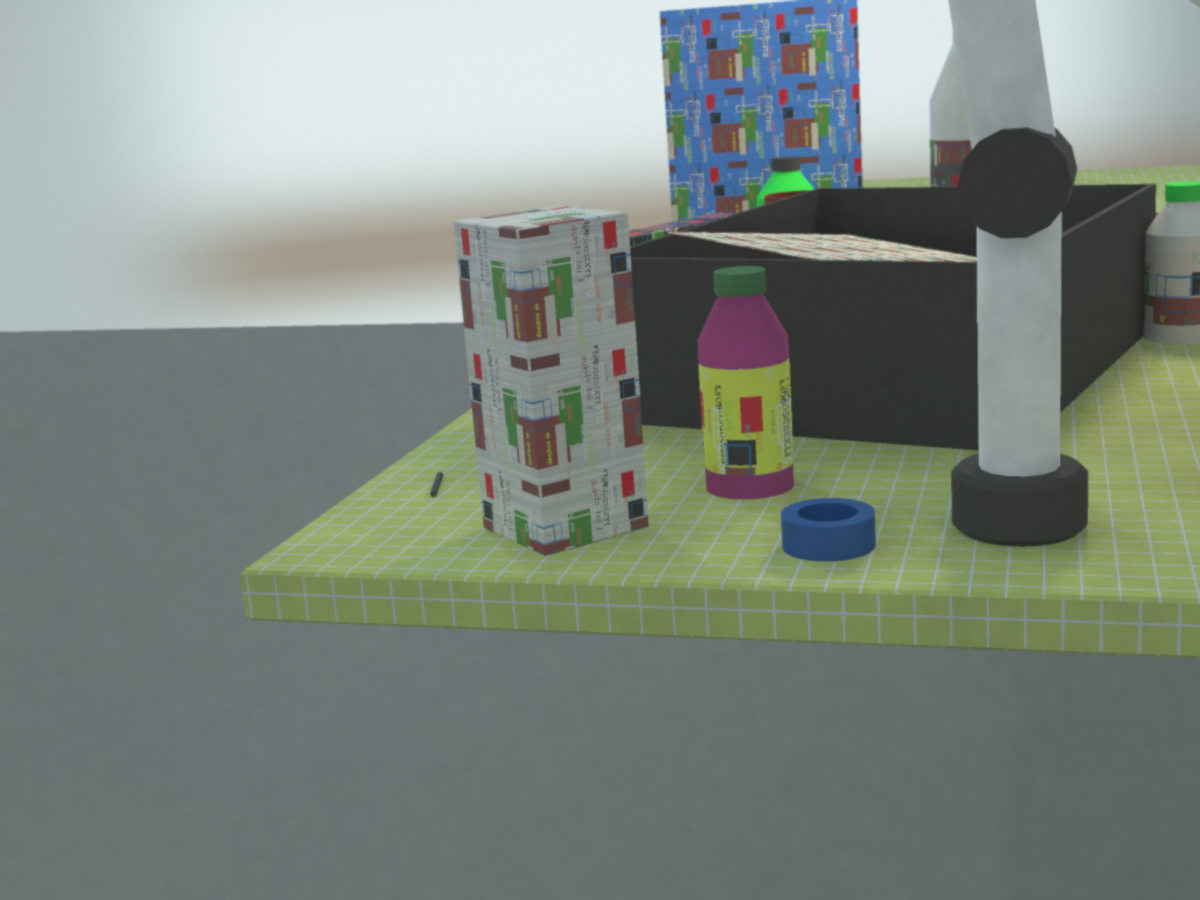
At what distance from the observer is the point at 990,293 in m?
0.779

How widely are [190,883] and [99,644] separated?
1019mm

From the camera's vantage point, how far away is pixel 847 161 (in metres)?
1.669

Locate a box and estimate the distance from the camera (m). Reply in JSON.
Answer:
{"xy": [553, 375], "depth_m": 0.815}

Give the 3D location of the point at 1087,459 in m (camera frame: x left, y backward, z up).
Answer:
(-0.298, -0.935, -0.006)

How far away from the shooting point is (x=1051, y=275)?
30.36 inches

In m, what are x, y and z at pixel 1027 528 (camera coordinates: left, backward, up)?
(-0.220, -0.787, -0.040)

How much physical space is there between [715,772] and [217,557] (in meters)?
1.593

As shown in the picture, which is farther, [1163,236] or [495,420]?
[1163,236]

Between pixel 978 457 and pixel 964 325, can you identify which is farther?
pixel 964 325

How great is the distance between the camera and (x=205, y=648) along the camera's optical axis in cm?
295.3

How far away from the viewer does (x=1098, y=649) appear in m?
0.728

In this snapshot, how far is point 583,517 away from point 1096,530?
27.4 cm

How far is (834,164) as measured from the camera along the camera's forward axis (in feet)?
5.483

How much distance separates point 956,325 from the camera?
0.956 m

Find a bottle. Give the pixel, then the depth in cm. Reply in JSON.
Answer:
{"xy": [1174, 268], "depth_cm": 120.3}

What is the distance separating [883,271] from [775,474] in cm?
16.2

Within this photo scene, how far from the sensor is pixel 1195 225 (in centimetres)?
119.5

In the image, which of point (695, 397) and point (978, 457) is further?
point (695, 397)
